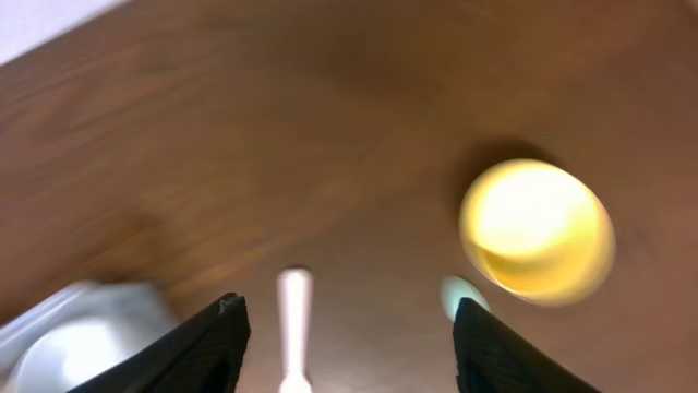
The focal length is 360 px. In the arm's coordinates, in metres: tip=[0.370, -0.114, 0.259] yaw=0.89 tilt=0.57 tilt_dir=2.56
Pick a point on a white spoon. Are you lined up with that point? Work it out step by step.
White spoon: at (295, 278)
Going straight down, the gripper lands at: (363, 266)
Gap right in the picture ≈ -0.070 m
Gap up in the picture ≈ -0.014 m
Picture right, in the arm's axes = (cos(yaw), sin(yaw)) = (cos(0.89), sin(0.89)) = (0.629, 0.777)
Picture up, in the arm's axes = (-sin(yaw), cos(yaw)) = (-0.777, 0.629)
Move = gap right × picture right + gap up × picture up = -0.070 × (0.629, 0.777) + (-0.014) × (-0.777, 0.629) = (-0.033, -0.063) m
New position = tip + move = (0.370, -0.114) + (-0.033, -0.063) = (0.337, -0.177) m
Length of the move = √((-0.033)² + (-0.063)²) = 0.071 m
Lined up (within 0.02 m)? 0.071 ≥ 0.02, so no
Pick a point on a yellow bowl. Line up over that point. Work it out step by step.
Yellow bowl: at (537, 228)
Going straight down, the gripper lands at: (363, 266)
Gap right in the picture ≈ 0.175 m
Gap up in the picture ≈ 0.039 m
Picture right, in the arm's axes = (cos(yaw), sin(yaw)) = (cos(0.89), sin(0.89)) = (0.629, 0.777)
Picture up, in the arm's axes = (-sin(yaw), cos(yaw)) = (-0.777, 0.629)
Move = gap right × picture right + gap up × picture up = 0.175 × (0.629, 0.777) + 0.039 × (-0.777, 0.629) = (0.080, 0.161) m
New position = tip + move = (0.370, -0.114) + (0.080, 0.161) = (0.450, 0.047) m
Length of the move = √(0.080² + 0.161²) = 0.180 m
Already lined up (within 0.02 m)? 0.180 ≥ 0.02, so no
